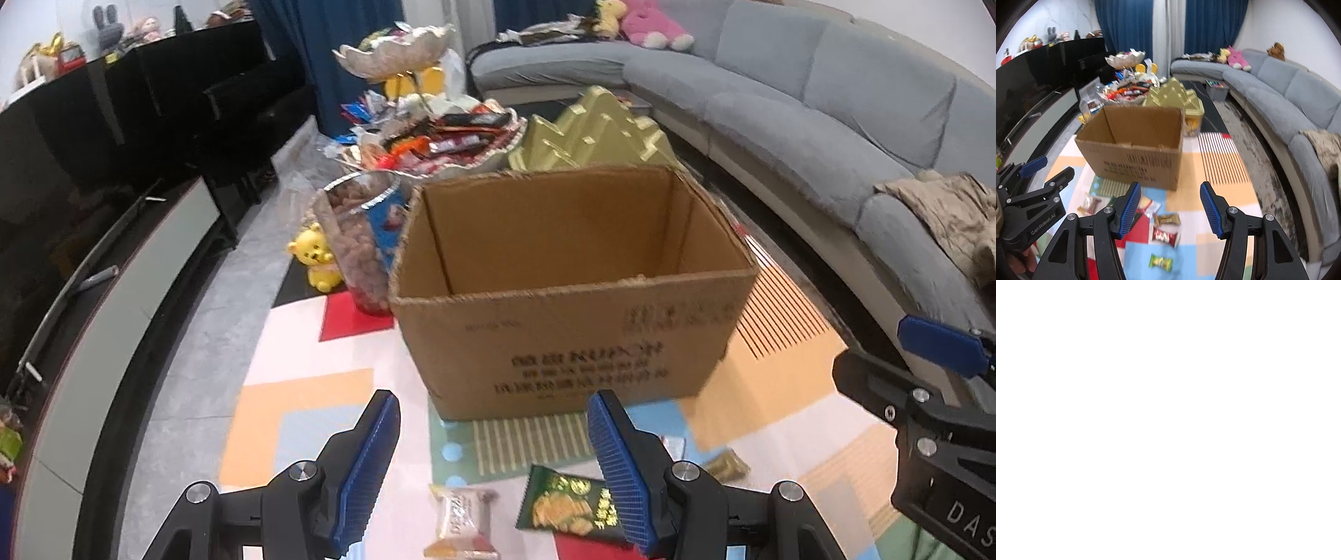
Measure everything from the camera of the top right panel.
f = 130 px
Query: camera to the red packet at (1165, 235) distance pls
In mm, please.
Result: 227 mm.
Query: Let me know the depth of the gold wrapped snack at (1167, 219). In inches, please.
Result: 10.2 in.
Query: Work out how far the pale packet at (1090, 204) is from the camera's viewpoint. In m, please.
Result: 0.259 m.
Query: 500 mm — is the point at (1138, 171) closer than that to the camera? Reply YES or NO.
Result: YES.
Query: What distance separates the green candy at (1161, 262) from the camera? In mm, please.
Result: 188 mm.
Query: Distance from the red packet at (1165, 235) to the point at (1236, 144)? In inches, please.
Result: 39.1 in.
